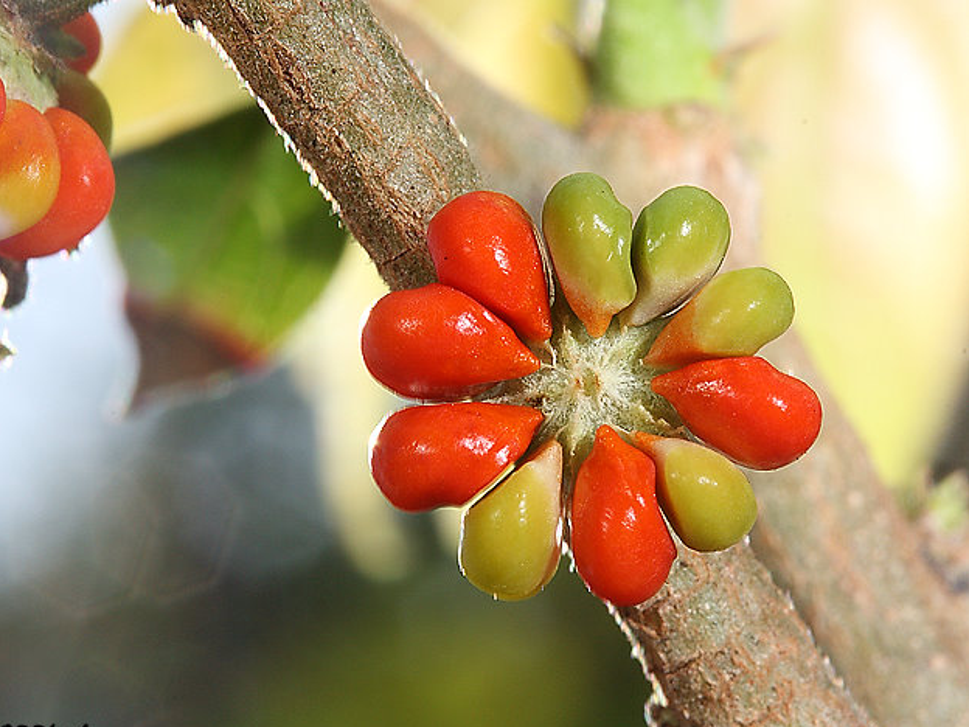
Q1. For my lab report, what is the width of the fruit cluster at column 584, row 387?
A: 1.8 cm
B: 0.4 cm
C: 0.9 cm
D: 3.6 cm
A1. D

Q2. Give your best guess for how wide the red fruit at column 440, row 344 is. [centimetres]
A2. 0.9 cm.

Q3. Let me know the length of the red fruit at column 440, row 344. [centimetres]
A3. 1.5 cm.

